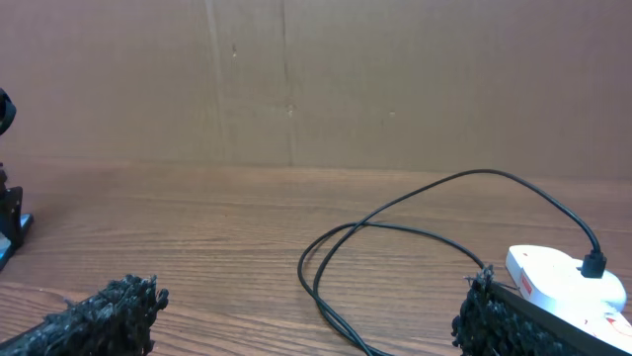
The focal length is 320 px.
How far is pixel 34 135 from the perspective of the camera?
0.765 m

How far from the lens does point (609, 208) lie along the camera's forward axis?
467 mm

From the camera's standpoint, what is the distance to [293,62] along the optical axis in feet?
1.910

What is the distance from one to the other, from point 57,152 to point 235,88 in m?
0.506

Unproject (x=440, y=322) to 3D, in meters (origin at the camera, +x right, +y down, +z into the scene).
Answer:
(0.121, 0.138, 0.301)

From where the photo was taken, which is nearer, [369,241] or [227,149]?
[369,241]

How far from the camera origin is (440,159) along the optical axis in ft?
1.967

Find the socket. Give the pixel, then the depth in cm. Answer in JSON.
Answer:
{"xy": [563, 277], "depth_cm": 27.1}

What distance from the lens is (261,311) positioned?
0.323 metres

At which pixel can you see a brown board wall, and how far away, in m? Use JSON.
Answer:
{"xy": [296, 79], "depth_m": 0.593}

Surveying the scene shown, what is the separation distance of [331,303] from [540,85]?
0.489m

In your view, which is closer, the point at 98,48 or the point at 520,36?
the point at 520,36

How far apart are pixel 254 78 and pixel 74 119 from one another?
0.450 m

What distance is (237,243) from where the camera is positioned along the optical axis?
0.429m

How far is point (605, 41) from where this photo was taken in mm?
480

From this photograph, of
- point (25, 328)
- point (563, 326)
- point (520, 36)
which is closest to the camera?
point (563, 326)

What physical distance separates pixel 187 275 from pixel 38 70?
2.132 feet

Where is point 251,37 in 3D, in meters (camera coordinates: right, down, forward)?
(-0.112, -0.252, 0.578)

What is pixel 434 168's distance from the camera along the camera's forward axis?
609 mm
